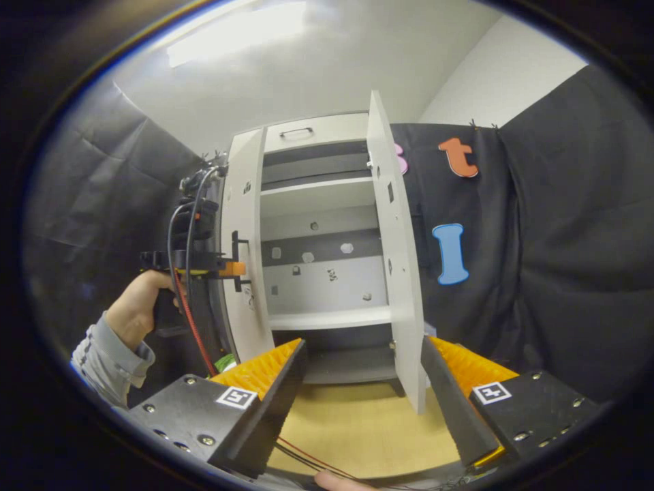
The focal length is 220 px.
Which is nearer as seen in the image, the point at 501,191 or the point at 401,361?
the point at 401,361

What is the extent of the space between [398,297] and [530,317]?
97.5 centimetres

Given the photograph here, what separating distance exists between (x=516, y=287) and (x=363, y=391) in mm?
946

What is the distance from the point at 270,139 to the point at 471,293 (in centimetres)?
112.7

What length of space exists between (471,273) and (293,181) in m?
0.94

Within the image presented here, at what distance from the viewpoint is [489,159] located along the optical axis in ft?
2.66

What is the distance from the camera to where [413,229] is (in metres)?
0.90

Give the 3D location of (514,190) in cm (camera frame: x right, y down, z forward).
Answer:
(93.6, -33.7, 76.8)

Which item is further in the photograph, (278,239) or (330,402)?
(278,239)

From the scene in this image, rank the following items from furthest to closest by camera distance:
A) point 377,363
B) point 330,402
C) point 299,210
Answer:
1. point 299,210
2. point 377,363
3. point 330,402

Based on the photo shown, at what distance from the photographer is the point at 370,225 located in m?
0.86

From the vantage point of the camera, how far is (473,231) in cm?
84.8

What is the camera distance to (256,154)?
1.376ft

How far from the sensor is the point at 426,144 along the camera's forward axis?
92.6 cm

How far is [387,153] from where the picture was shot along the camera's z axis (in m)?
0.36

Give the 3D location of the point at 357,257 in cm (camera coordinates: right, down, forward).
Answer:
(12.0, 5.4, 85.4)

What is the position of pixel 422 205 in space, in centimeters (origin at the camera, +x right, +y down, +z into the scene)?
(42.7, -20.9, 89.5)

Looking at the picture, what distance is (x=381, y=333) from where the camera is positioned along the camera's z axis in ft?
2.82

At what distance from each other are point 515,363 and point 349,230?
128.1cm

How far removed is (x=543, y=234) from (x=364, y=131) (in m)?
0.92

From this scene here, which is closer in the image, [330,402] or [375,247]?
[330,402]

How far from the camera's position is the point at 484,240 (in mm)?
833

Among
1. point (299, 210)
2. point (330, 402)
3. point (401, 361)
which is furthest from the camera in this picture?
point (299, 210)
